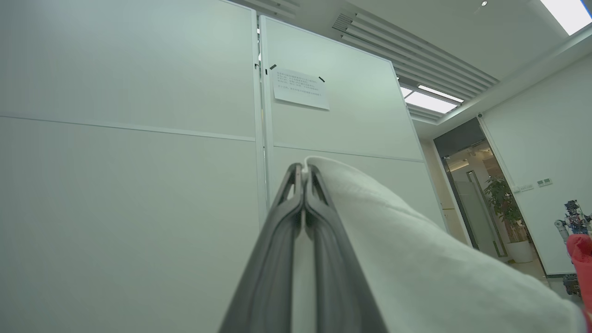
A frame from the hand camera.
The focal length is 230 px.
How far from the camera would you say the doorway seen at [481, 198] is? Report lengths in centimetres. Looks like 369.4 centimetres.
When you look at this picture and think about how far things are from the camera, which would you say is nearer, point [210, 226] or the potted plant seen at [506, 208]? Looks like point [210, 226].
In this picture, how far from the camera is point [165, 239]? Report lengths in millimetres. Depth: 623 millimetres.
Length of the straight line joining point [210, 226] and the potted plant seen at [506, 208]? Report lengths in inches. approx 174.7 inches
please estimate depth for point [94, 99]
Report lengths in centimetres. 67.7 centimetres, roughly.
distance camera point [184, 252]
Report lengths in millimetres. Roughly 630 millimetres.
